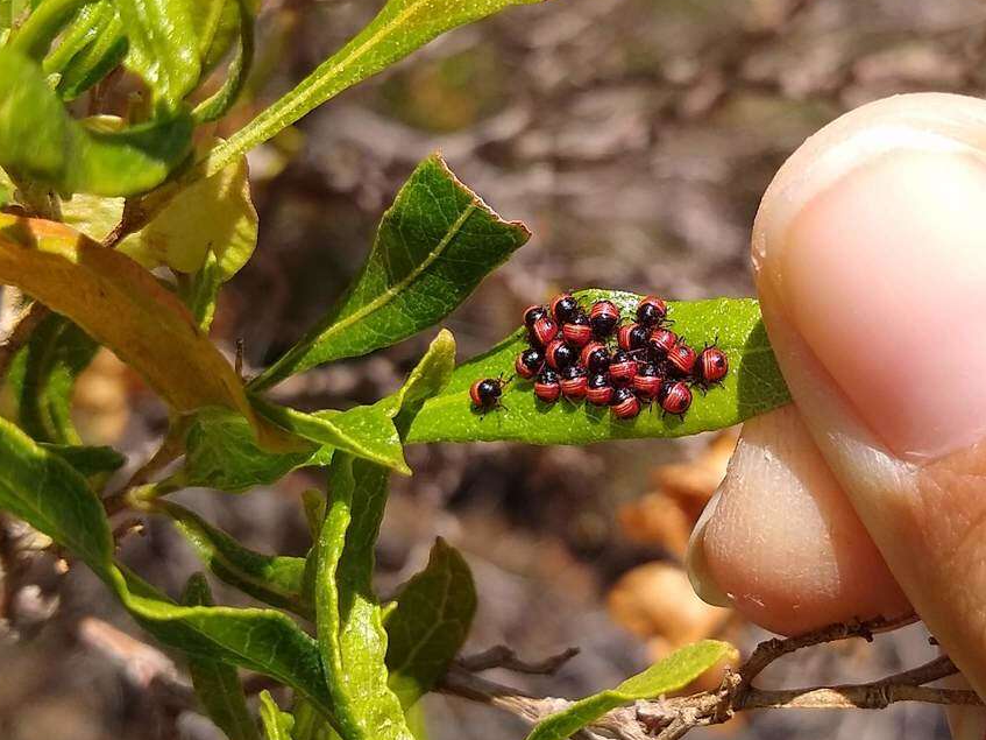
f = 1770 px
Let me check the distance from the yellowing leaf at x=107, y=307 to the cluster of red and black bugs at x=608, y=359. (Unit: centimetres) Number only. 3.2
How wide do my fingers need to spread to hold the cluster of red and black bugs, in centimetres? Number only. 0.7
